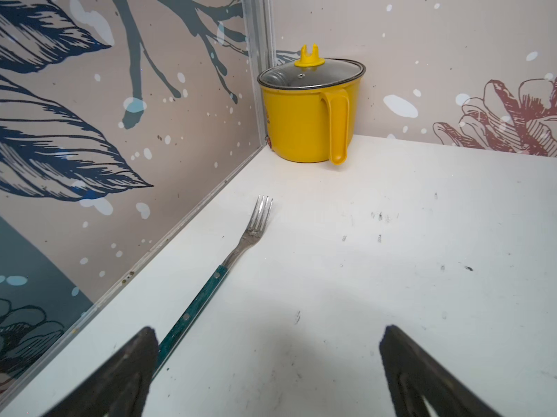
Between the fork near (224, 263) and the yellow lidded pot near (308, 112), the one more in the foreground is the fork.
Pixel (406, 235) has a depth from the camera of 0.282 meters.
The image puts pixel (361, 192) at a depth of 0.344 meters.
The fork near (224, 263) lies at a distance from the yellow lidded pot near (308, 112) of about 0.228 meters.
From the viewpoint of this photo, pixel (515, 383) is 0.177 meters away.
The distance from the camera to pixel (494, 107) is 0.393 meters.
